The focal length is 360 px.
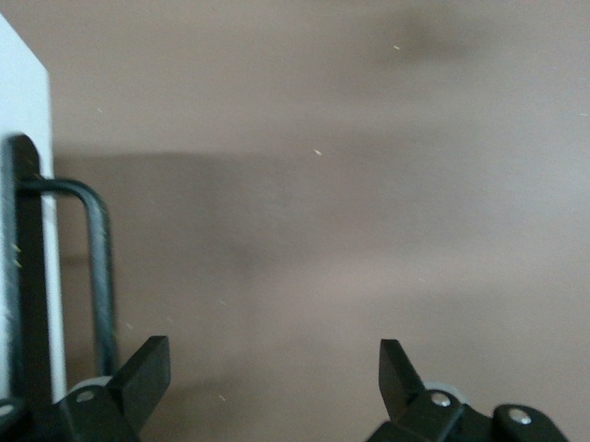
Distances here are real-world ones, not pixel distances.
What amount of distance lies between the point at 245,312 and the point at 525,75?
0.41 m

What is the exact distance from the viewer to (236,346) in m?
0.31

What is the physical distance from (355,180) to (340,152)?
3.2 centimetres

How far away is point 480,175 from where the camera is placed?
388 mm

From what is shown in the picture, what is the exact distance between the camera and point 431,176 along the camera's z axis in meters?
0.38

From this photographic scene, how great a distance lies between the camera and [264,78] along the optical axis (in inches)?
13.61

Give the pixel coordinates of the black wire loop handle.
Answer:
(100, 268)

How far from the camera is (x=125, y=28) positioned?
1.054 ft

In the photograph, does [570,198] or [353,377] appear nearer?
[353,377]

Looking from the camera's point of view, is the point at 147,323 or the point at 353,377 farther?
the point at 353,377

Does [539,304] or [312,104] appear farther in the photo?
[539,304]

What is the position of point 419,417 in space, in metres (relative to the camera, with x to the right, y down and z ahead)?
(0.033, 0.053, 0.097)

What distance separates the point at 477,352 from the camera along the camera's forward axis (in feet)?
1.20

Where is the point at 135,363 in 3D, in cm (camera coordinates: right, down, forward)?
(-5.8, 4.9, 12.6)

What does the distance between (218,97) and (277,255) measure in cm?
15.8

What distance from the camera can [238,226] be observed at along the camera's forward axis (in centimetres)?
32.5

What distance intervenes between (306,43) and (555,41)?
31.4cm

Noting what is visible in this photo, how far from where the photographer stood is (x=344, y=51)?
36.8cm
